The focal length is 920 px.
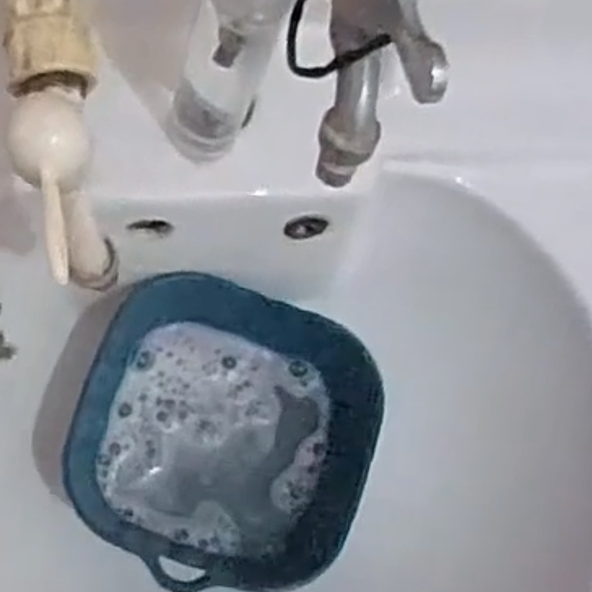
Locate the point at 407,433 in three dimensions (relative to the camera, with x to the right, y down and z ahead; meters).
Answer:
(0.073, 0.092, 0.606)

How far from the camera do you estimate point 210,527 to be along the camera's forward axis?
58.8cm

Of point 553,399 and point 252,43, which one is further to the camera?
point 553,399

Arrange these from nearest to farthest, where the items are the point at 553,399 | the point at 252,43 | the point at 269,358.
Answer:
the point at 252,43 < the point at 553,399 < the point at 269,358

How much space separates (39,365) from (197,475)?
0.127 metres

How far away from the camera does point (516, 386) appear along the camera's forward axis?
0.576m

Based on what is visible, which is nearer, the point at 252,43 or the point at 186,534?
the point at 252,43

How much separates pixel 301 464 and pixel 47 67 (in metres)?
0.324

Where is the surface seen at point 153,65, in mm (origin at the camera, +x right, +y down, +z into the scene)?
(-77, -121, 507)

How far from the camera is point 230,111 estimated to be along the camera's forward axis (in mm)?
439

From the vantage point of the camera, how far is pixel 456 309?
0.595 m

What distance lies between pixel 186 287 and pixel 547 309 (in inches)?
9.01

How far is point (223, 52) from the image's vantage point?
0.427 metres

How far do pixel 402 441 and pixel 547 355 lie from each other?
0.109 m

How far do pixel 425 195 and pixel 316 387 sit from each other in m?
0.143

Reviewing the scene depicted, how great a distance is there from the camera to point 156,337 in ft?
1.999

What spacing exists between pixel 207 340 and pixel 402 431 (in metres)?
0.144

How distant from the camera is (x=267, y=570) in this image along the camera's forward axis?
0.587 metres

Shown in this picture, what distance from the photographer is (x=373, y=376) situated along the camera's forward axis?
583mm

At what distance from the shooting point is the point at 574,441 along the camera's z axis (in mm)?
552

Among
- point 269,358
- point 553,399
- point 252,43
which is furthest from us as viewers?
point 269,358

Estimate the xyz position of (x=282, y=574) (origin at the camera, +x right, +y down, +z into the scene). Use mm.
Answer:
(-9, 184, 586)
